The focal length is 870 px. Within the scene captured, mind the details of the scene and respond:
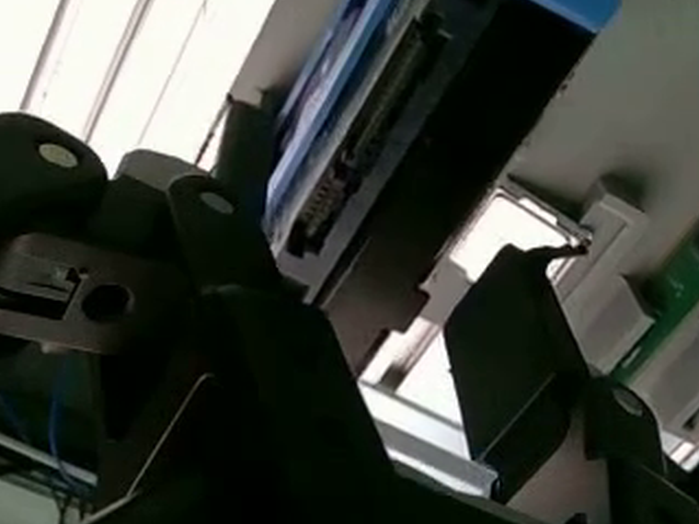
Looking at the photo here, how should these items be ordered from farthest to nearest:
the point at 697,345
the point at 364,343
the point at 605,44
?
the point at 697,345 > the point at 605,44 > the point at 364,343

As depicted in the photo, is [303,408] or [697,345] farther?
[697,345]

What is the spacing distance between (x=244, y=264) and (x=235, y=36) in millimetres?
179

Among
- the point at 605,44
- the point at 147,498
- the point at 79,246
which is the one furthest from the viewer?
the point at 605,44

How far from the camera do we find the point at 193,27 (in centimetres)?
26.9

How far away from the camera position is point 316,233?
13.2 cm

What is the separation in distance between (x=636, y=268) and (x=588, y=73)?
7.2 cm

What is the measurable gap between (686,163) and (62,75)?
0.662ft

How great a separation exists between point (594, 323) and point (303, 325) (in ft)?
0.741

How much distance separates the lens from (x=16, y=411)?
1.299m

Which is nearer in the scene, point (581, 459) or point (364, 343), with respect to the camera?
point (581, 459)

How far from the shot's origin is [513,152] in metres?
0.124

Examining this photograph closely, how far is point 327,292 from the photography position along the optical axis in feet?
0.446

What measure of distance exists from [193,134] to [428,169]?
0.175 meters

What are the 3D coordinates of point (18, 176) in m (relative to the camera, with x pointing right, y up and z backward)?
(-0.038, 0.010, -0.098)

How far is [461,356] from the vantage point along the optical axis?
0.495ft

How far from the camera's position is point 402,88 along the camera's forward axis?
0.395 feet

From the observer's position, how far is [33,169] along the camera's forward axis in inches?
3.97

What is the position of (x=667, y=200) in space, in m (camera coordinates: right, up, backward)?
(0.103, 0.020, -0.286)

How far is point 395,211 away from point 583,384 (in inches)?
1.43

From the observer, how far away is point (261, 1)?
0.265 m

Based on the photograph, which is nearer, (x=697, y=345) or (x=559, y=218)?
(x=559, y=218)

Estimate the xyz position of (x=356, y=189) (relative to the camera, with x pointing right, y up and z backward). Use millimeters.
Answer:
(1, 11, -129)
